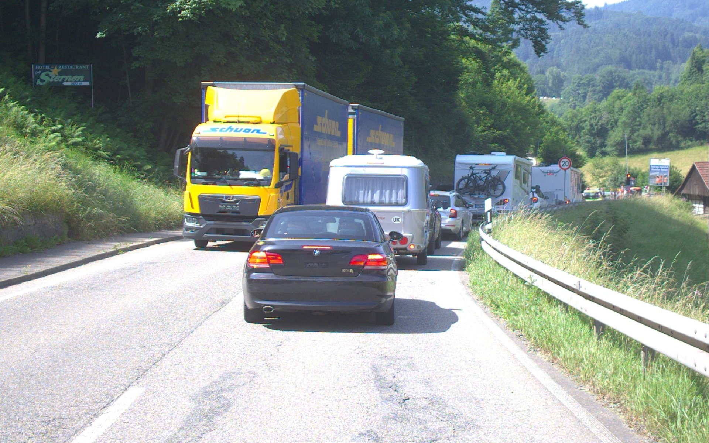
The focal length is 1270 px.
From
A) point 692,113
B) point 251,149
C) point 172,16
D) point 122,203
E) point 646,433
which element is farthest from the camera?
point 172,16

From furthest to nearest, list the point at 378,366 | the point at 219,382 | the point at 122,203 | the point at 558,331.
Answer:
the point at 122,203 → the point at 558,331 → the point at 378,366 → the point at 219,382

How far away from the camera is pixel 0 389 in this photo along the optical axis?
31.5ft

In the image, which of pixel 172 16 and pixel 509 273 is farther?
pixel 172 16

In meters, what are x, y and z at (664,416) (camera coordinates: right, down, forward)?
(1.97, 1.25, 7.98)

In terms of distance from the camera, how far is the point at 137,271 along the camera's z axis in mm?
22427

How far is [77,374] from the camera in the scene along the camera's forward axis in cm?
1039

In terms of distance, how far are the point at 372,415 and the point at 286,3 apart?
126ft

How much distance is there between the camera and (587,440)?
8088 millimetres

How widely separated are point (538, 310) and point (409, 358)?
2.80 metres

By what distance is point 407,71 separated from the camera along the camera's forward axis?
199 ft

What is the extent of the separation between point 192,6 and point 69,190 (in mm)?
13407

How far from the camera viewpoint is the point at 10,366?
1081 centimetres

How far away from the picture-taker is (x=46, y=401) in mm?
9095

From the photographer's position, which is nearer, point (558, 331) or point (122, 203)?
point (558, 331)

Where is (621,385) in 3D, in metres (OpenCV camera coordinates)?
(1.99, 1.24, 9.35)

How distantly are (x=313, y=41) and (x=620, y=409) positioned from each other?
3972 centimetres

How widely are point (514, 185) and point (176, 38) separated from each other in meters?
13.7

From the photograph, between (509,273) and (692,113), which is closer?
(692,113)

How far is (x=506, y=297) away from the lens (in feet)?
55.2

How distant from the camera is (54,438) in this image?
25.6 ft

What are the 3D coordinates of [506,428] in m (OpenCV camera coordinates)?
(1.02, 1.39, 8.35)

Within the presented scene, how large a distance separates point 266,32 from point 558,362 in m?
32.9
